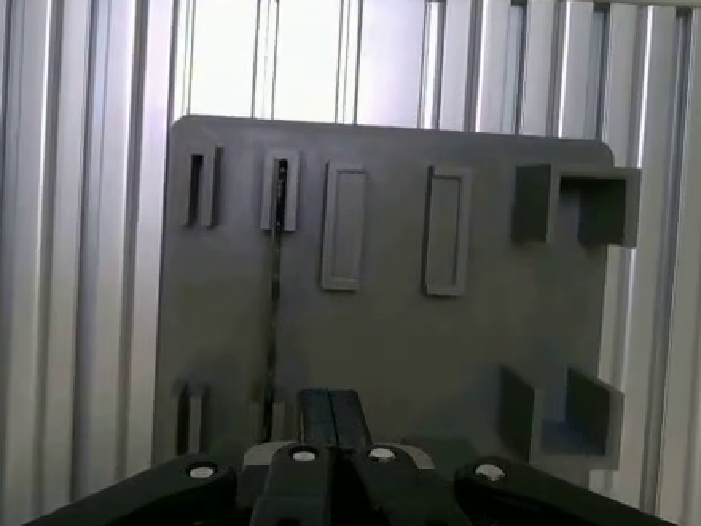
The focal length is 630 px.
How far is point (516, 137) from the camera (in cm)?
29.2
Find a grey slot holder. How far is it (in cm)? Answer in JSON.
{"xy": [415, 292], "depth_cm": 29.2}
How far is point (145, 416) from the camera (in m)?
0.300
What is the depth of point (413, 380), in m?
0.293
